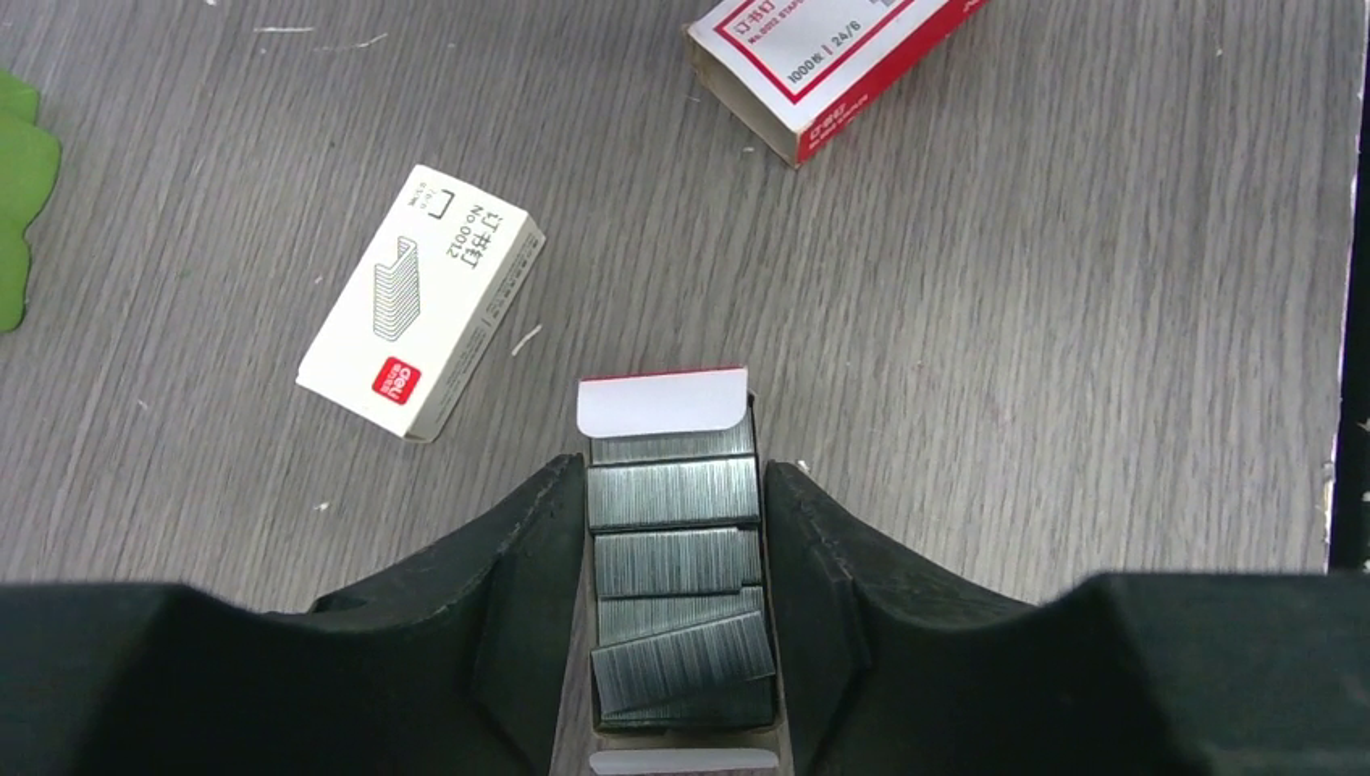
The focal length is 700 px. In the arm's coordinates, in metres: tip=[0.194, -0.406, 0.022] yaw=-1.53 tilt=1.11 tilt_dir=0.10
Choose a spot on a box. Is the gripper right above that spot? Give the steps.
Box: at (411, 324)
Where the gripper would land: (672, 476)
Offset right in the picture ≈ -0.056 m
Offset up in the picture ≈ 0.031 m
Picture right, in the arm's axes = (cos(yaw), sin(yaw)) = (cos(-1.53), sin(-1.53)) = (0.041, -0.999)
Picture up, in the arm's axes = (-sin(yaw), cos(yaw)) = (0.999, 0.041)
Move = offset right × picture right + offset up × picture up = -0.056 × (0.041, -0.999) + 0.031 × (0.999, 0.041) = (0.029, 0.057) m
Goal = tip + move = (0.194, -0.406) + (0.029, 0.057) = (0.223, -0.349) m
Length of the move = √(0.029² + 0.057²) = 0.064 m
Lined up (within 0.02 m)? 0.064 ≥ 0.02, so no
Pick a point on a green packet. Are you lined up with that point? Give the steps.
Green packet: at (41, 152)
Where the gripper would land: (672, 476)
Offset right in the picture ≈ -0.168 m
Offset up in the picture ≈ 0.086 m
Picture right, in the arm's axes = (cos(yaw), sin(yaw)) = (cos(-1.53), sin(-1.53)) = (0.041, -0.999)
Picture up, in the arm's axes = (-sin(yaw), cos(yaw)) = (0.999, 0.041)
Move = offset right × picture right + offset up × picture up = -0.168 × (0.041, -0.999) + 0.086 × (0.999, 0.041) = (0.079, 0.171) m
Goal = tip + move = (0.194, -0.406) + (0.079, 0.171) = (0.273, -0.235) m
Length of the move = √(0.079² + 0.171²) = 0.188 m
Lined up (within 0.02 m)? 0.188 ≥ 0.02, so no
